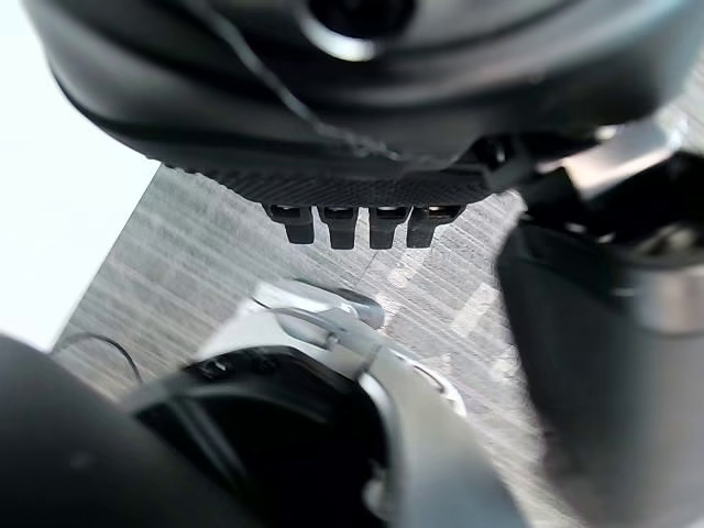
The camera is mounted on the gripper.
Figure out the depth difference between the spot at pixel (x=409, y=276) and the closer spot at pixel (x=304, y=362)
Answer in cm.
about 56.6 centimeters
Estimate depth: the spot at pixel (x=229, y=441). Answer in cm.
about 7.2 centimeters
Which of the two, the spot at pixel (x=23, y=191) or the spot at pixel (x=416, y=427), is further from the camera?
the spot at pixel (x=23, y=191)
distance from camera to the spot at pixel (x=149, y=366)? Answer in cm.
about 62.7 centimeters
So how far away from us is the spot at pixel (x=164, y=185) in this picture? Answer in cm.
about 59.0 centimeters
